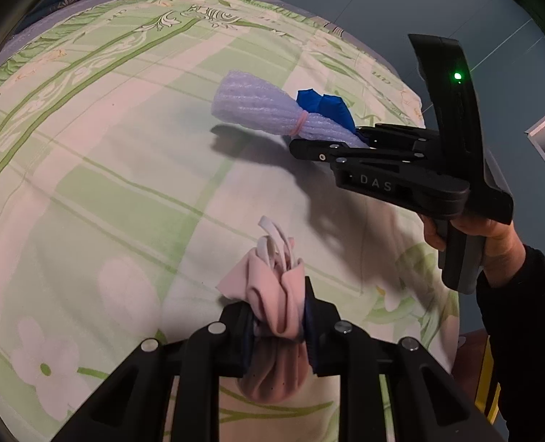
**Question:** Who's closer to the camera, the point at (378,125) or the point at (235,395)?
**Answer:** point at (235,395)

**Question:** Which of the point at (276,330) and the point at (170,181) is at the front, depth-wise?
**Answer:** point at (276,330)

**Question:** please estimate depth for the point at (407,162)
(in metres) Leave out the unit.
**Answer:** 0.112

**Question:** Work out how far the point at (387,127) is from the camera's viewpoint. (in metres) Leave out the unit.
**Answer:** 0.175

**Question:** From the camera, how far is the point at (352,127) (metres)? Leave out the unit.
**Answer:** 0.171

